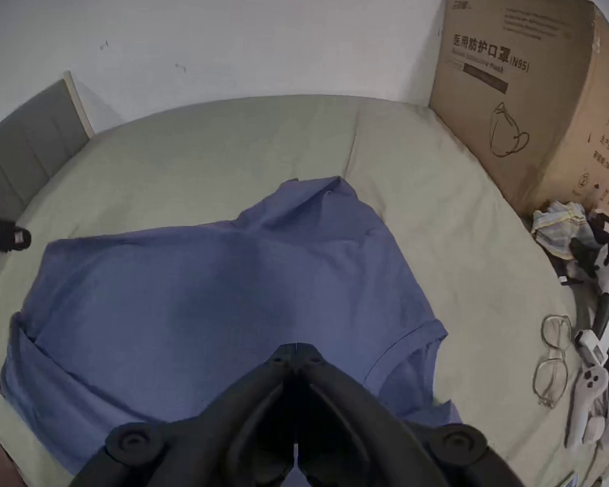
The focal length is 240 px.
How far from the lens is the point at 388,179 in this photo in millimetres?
386

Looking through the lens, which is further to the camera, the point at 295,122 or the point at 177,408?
the point at 295,122

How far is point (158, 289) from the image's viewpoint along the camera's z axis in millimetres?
239

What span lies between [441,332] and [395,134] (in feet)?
1.57

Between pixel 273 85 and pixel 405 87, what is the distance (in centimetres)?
47.4

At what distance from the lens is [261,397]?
2.51 inches

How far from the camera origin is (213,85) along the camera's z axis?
69.6 cm

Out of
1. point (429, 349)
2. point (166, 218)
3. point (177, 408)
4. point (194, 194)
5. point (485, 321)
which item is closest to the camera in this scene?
point (177, 408)

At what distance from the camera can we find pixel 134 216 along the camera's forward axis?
33.7cm

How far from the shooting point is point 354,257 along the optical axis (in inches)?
10.29

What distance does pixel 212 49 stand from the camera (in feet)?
1.93

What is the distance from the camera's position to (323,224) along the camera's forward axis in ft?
0.96

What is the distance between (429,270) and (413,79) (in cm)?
77.6

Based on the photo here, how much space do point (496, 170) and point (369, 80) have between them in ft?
1.73

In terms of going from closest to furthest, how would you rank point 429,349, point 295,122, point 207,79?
point 429,349
point 295,122
point 207,79

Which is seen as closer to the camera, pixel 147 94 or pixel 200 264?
pixel 200 264

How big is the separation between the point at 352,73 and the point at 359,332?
0.82 m

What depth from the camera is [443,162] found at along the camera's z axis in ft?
1.43

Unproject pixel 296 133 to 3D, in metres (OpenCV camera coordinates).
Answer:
(-0.017, -0.251, 0.499)

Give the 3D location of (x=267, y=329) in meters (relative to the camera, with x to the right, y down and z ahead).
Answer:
(-0.035, 0.082, 0.214)

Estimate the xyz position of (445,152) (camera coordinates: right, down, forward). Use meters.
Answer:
(0.335, -0.216, 0.469)

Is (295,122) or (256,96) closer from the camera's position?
(295,122)

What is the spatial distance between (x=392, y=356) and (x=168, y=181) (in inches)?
18.04
